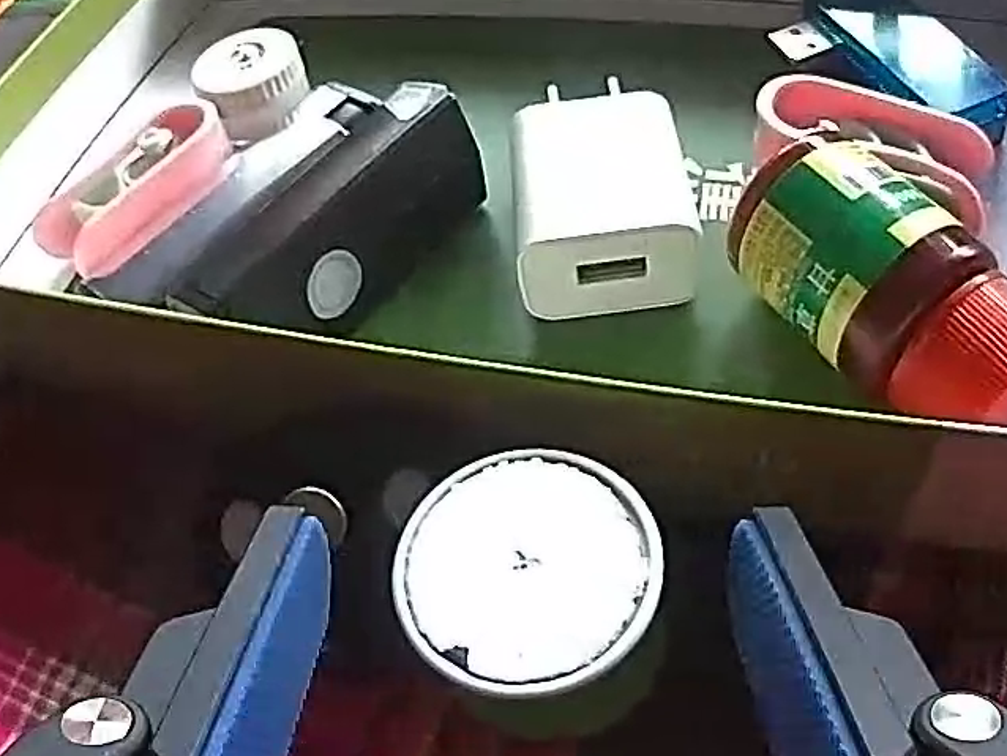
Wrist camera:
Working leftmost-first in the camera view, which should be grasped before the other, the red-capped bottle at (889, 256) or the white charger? the white charger
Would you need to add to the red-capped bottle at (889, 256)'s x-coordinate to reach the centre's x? no
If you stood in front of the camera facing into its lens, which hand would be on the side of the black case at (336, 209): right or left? right
